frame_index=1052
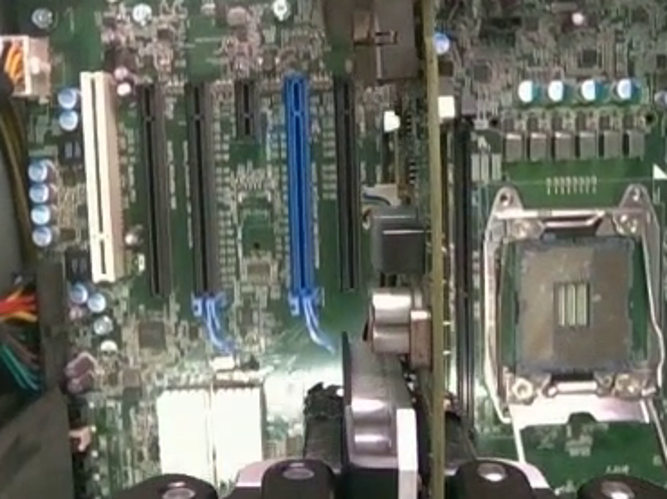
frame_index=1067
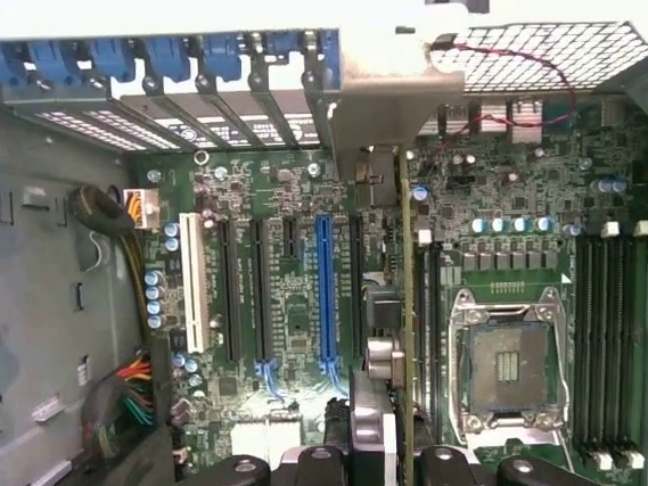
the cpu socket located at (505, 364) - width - 73 mm
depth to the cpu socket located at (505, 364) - 289 mm
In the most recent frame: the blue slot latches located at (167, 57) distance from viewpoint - 157 mm
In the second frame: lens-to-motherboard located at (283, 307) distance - 287 mm
